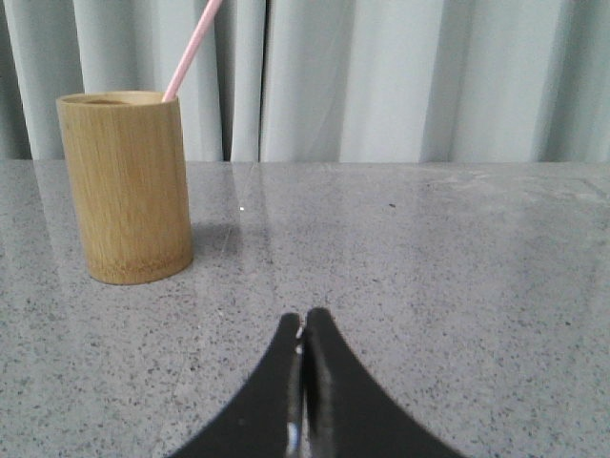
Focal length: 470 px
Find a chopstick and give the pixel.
(193, 44)
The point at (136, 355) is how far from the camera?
0.267 m.
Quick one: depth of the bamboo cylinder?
0.313 m.
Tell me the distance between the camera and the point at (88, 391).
0.240 m.
